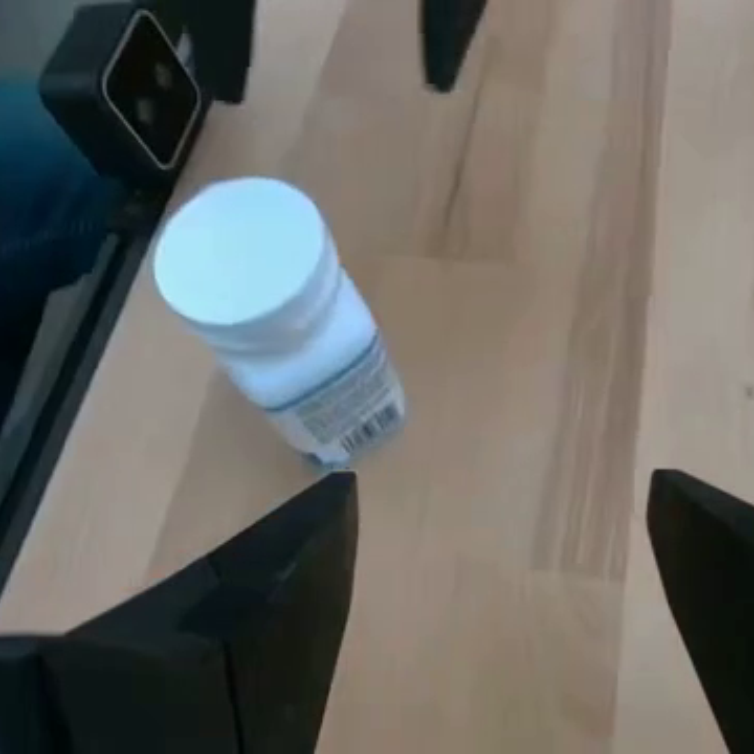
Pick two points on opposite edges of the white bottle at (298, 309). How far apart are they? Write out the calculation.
Actual span: about 3.6 cm
Opposite edges: (225, 372), (345, 270)
Span in the image = sqrt((345 - 225)^2 + (372 - 270)^2) = 157 px
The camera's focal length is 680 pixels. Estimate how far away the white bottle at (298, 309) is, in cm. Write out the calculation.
Distance from the camera = focal length * actual span / span in the image = 680 * 3.6 / 157 = 15.6 cm
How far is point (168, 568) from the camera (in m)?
0.205
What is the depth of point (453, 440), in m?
0.212
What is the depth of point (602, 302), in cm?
22.6
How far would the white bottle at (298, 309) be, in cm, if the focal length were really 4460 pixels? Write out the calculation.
Distance from the camera = focal length * actual span / span in the image = 4460 * 3.6 / 157 = 102.3 cm
